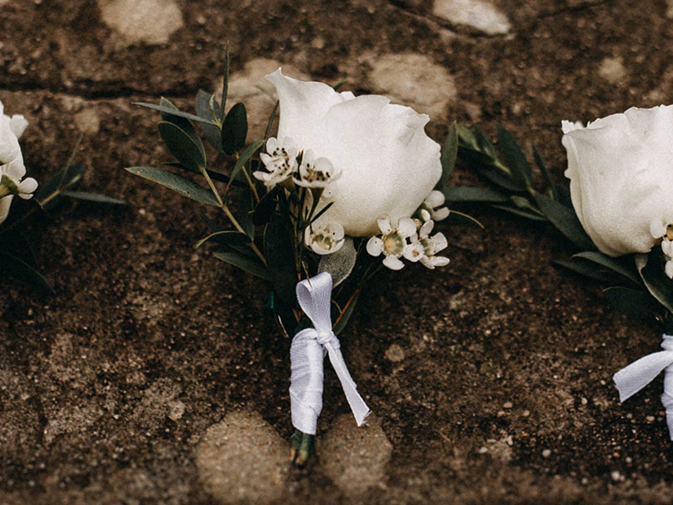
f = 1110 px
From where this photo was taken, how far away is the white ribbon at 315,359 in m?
approximately 0.276 meters
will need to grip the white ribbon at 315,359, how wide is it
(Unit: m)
approximately 0.013 meters
